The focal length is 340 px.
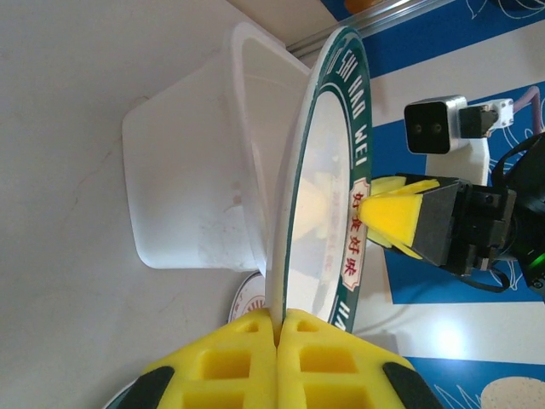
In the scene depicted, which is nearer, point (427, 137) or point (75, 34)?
point (427, 137)

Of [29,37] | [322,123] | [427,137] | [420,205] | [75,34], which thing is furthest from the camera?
[75,34]

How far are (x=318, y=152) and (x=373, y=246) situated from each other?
2.168 ft

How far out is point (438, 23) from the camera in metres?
0.70

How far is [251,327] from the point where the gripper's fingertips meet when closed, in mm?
15

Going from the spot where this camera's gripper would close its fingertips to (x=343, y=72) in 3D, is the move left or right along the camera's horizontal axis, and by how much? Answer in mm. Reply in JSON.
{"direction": "right", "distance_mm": 34}

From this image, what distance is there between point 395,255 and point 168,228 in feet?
1.98

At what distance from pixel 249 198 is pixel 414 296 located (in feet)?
2.16

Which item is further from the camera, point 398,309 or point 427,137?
point 398,309

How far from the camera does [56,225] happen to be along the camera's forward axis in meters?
0.30

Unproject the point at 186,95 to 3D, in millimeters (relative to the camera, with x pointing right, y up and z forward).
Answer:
(-78, 98, 304)

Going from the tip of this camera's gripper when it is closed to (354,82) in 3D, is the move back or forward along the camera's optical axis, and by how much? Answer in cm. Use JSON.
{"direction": "forward", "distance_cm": 8.8}

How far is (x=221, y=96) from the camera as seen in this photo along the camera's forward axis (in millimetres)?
272

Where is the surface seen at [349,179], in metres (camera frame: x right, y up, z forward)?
(0.051, 0.016, 0.222)

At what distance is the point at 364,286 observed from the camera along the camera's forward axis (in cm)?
82.1

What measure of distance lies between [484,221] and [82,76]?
1.266 ft

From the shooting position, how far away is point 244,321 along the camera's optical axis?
8.3 cm

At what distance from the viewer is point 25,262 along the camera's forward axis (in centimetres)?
27.0

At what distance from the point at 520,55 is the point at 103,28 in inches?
28.77

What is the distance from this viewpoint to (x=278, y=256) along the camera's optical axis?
88mm

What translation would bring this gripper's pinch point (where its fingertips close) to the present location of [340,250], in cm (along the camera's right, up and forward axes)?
(4.5, 0.3, 13.6)

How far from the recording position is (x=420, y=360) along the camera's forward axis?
769mm

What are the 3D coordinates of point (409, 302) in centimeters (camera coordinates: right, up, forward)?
(31.7, -23.0, 77.4)

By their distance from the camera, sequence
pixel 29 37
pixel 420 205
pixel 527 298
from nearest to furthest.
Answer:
pixel 420 205, pixel 29 37, pixel 527 298

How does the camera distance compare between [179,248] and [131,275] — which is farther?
[131,275]

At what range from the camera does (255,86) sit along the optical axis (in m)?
0.40

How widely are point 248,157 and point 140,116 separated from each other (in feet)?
0.54
